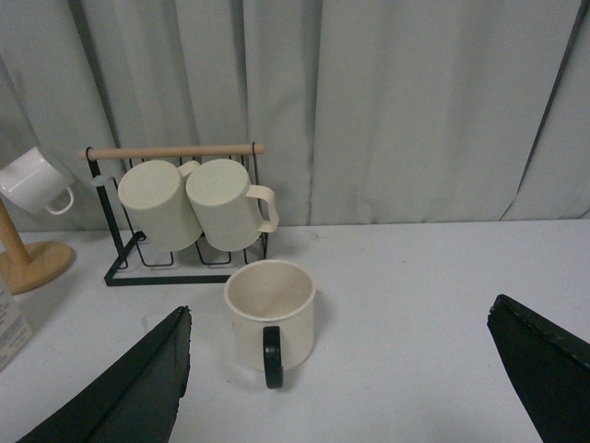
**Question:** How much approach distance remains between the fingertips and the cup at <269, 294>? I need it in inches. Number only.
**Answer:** 10.4

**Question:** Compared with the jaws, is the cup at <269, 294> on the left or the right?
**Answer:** left

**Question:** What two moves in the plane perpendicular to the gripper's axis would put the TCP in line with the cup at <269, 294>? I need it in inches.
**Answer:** 1.6 to the left, then 8.7 down

